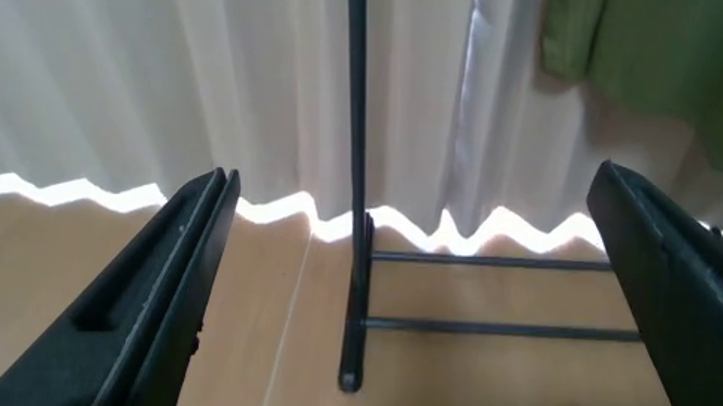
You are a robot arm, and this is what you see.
Quick one: depth of the spot at pixel (631, 355)?
roughly 857 millimetres
closest to cam between the spot at pixel (129, 102) and the spot at pixel (295, 205)?
the spot at pixel (129, 102)
For this image, determine the depth of the spot at pixel (681, 161).
roughly 886 millimetres
camera to the spot at pixel (375, 318) distance pls
roughly 915 millimetres
